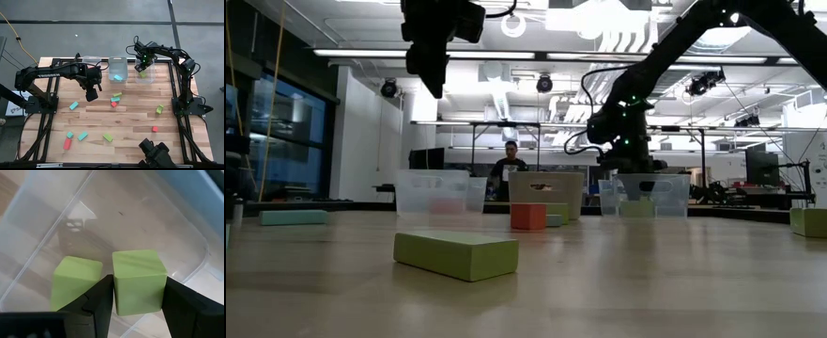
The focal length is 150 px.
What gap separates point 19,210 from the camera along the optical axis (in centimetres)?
11.6

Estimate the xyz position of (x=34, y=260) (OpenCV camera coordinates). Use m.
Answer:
(-0.064, 0.006, 0.130)

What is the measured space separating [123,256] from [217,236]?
8.6 centimetres

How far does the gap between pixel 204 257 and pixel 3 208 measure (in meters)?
0.166

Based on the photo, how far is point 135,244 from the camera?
0.125 metres

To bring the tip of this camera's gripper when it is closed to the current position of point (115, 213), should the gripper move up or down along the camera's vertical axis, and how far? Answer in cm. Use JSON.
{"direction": "up", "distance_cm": 5.0}

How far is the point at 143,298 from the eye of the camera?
9.0cm

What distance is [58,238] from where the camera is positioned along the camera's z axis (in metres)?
0.123

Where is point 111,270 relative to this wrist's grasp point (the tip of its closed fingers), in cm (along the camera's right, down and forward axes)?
(-1.9, -0.4, 2.6)

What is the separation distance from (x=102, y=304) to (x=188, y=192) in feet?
0.318

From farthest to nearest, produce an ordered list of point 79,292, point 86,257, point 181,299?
1. point 86,257
2. point 79,292
3. point 181,299

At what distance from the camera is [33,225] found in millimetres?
120

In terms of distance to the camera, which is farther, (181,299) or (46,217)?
(46,217)

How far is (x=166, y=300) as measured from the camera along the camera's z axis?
0.086 m

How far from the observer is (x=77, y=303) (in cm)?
6.6

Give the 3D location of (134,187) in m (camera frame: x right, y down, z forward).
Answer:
(0.017, -0.048, 0.109)

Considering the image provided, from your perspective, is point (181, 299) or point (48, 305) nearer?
point (181, 299)

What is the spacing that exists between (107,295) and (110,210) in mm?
64

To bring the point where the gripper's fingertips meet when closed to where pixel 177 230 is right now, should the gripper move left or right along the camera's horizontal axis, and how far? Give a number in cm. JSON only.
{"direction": "right", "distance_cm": 3.6}

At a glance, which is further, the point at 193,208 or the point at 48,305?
the point at 48,305

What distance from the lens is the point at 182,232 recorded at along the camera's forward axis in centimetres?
12.1

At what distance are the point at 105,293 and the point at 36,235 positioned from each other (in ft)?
0.259

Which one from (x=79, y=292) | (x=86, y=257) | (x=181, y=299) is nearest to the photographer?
(x=181, y=299)

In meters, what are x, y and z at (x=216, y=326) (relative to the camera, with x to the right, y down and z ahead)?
(0.033, 0.023, 0.046)

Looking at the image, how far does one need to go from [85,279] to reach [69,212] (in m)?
0.052

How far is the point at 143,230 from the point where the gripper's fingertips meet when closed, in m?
0.041

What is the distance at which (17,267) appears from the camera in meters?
0.132
